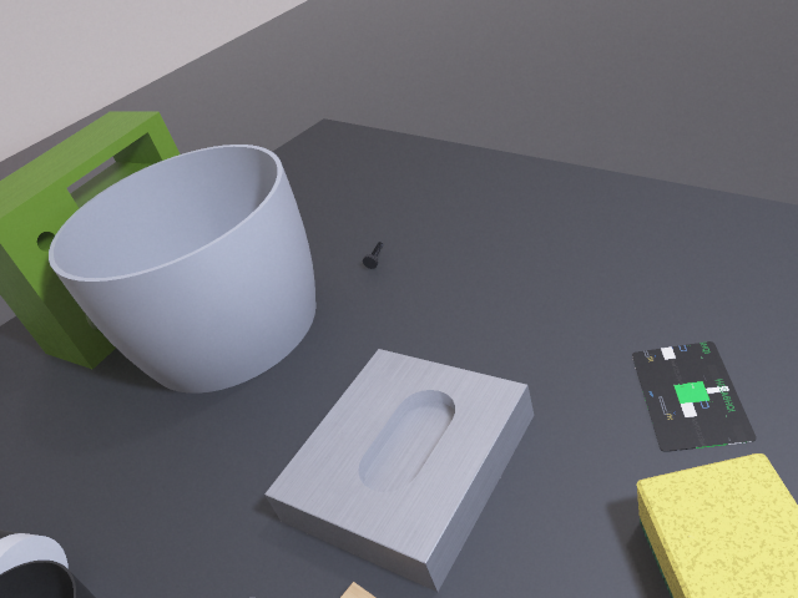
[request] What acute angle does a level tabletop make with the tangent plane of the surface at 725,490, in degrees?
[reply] 0
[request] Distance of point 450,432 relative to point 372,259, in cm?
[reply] 24.5
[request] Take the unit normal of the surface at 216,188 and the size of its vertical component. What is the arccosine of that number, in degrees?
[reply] 87
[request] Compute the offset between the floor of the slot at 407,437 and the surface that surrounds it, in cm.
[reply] 1.2
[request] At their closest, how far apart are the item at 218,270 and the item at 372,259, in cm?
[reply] 4.8
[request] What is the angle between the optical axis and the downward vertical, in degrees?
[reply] 53
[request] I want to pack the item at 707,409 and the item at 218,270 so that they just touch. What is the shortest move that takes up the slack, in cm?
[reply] 25.8
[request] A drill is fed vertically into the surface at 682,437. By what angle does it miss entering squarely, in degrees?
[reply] 0
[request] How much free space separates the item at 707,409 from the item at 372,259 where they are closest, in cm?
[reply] 25.0
